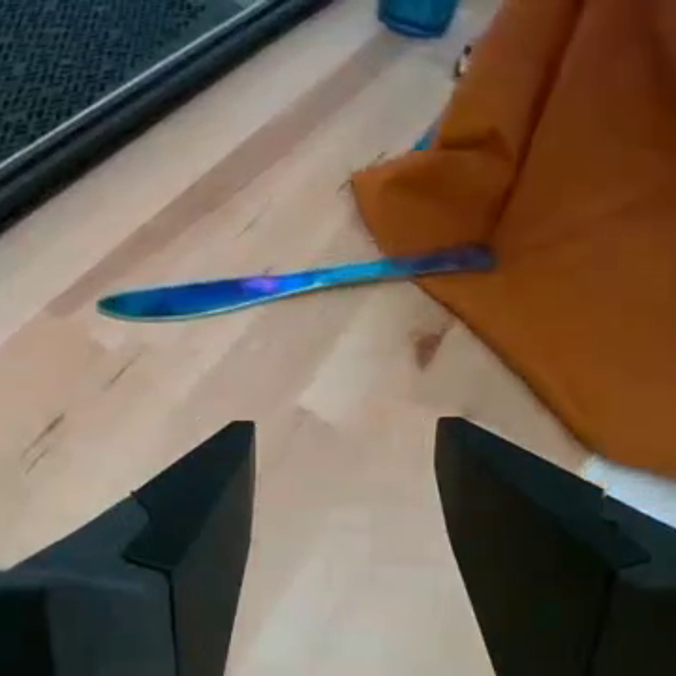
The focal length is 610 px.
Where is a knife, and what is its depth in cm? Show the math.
Location: (184, 301)
Edges: (102, 312), (493, 260)
Apparent size = sqrt((493 - 102)**2 + (312 - 260)**2) = 394 px
Real size ~ 22.1 cm
Distance = focal length * real size / apparent size = 610 * 22.1 / 394 = 34.2 cm
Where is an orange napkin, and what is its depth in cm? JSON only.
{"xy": [660, 156], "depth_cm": 29.0}
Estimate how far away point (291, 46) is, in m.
0.469
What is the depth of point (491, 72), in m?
0.296
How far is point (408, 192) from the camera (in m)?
0.350
